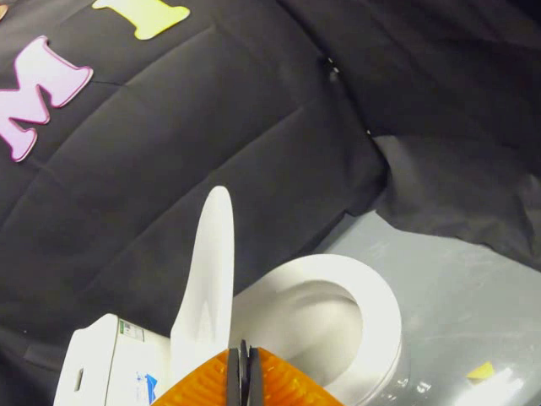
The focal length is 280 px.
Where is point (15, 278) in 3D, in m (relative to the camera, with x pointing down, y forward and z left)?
(0.265, 0.623, 0.889)

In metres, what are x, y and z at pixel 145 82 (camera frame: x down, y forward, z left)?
(-0.367, 0.593, 0.301)

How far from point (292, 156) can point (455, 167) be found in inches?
20.22

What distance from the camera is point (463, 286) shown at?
2.099 feet

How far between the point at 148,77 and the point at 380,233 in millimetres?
946

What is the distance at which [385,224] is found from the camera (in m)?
0.99

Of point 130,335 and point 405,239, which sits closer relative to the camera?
point 130,335

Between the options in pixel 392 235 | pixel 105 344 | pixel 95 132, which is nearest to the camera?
pixel 105 344

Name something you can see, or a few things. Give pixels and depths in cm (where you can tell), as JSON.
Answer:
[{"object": "seat", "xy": [370, 305]}, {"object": "tank", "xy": [100, 381], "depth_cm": 29.8}, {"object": "open bowl", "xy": [324, 322]}, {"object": "toilet", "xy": [286, 332]}, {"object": "pale grey floor", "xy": [489, 322]}]

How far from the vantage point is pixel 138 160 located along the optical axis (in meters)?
0.66

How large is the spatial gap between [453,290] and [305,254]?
55.5 centimetres

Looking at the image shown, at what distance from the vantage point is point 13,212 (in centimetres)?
57.2

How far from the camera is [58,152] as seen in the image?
1.895ft

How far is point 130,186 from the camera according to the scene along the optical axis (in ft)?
2.23

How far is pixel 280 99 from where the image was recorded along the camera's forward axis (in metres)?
0.72

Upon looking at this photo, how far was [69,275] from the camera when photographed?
701 millimetres

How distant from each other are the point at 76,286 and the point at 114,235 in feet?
0.94

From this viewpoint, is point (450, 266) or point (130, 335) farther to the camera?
point (450, 266)
